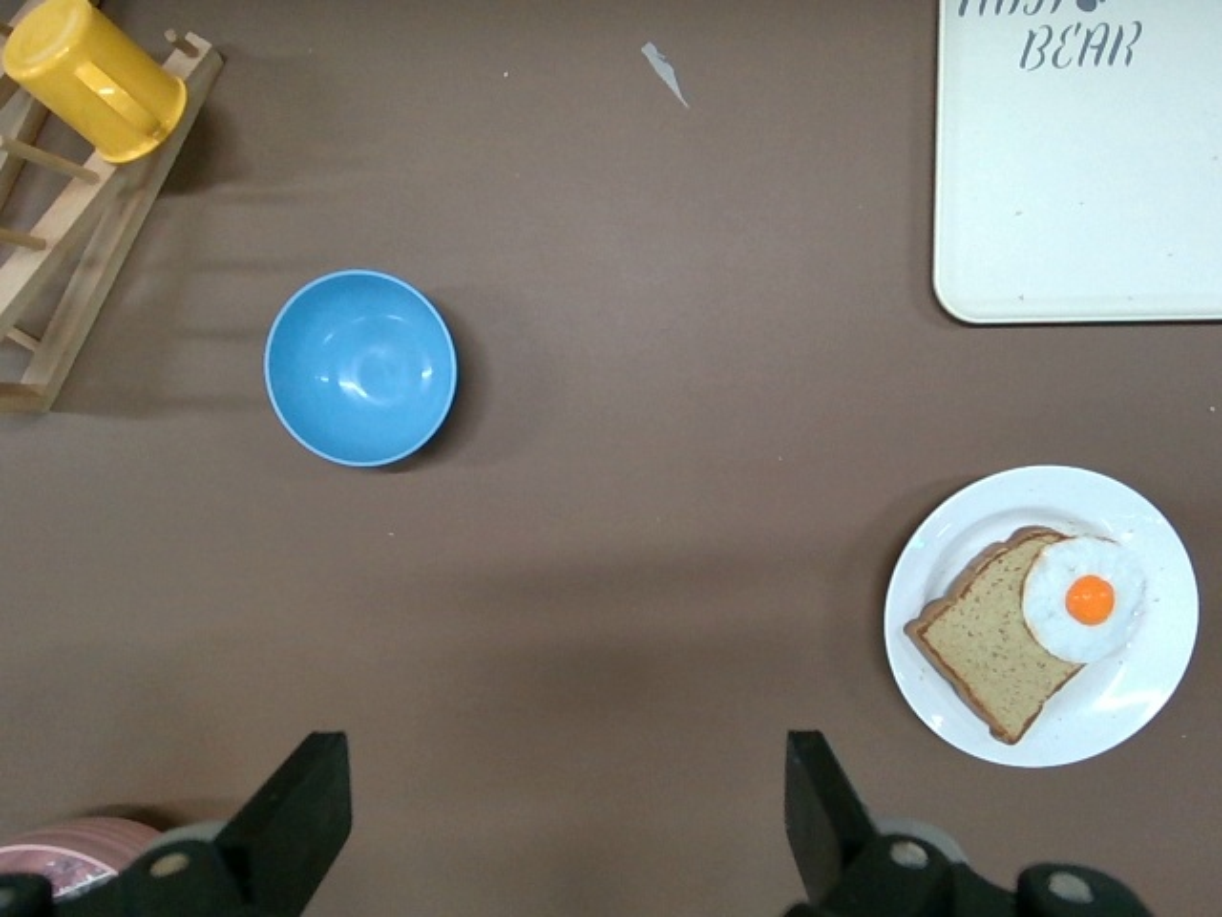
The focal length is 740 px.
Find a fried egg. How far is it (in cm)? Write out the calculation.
Pixel: (1083, 587)
Edge pixels: (1071, 662), (1092, 537)
Span in the image = sqrt((1092 - 1071)^2 + (662 - 537)^2) = 127 px
Real span ≈ 9.0 cm
Depth = focal length * real span / span in the image = 740 * 9.0 / 127 = 52.4 cm
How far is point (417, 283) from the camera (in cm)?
55.0
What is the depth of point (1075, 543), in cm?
52.0
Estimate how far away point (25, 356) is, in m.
0.56
